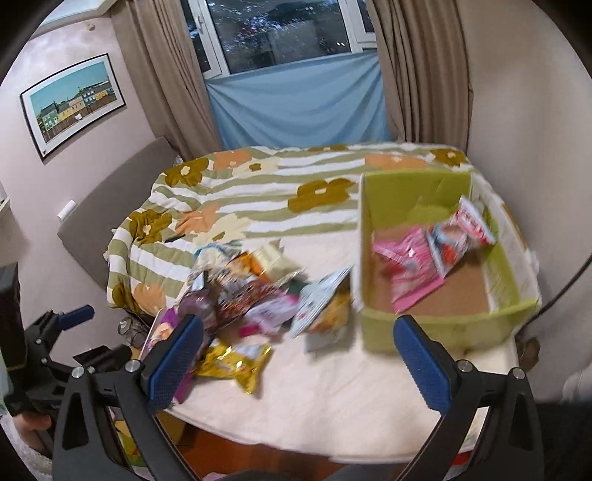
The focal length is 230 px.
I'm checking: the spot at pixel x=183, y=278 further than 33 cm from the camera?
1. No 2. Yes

2

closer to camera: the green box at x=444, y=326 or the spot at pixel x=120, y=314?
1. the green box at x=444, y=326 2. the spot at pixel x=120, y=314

1

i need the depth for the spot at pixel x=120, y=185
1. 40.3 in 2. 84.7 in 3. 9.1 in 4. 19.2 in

1

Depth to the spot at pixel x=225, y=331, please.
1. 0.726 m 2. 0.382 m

2

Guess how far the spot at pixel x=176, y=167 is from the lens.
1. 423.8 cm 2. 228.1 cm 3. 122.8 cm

3

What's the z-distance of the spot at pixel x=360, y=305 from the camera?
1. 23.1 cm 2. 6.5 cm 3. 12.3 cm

1

